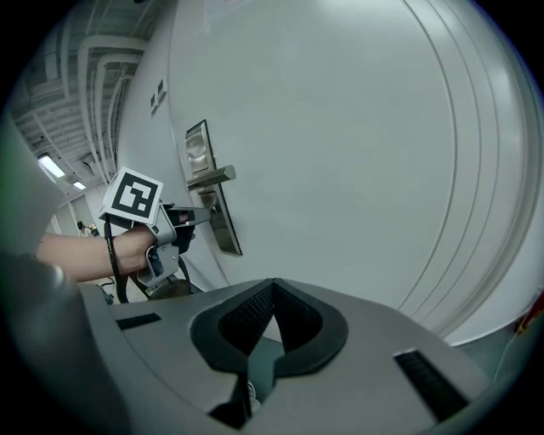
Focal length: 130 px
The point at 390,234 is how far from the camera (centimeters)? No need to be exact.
About 17 centimeters.
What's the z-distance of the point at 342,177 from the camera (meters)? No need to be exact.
Its depth is about 0.17 meters.
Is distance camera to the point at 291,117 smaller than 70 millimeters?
No.
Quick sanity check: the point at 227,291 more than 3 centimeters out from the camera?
Yes.
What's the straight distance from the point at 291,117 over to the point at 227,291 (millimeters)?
Just about 223 millimeters.
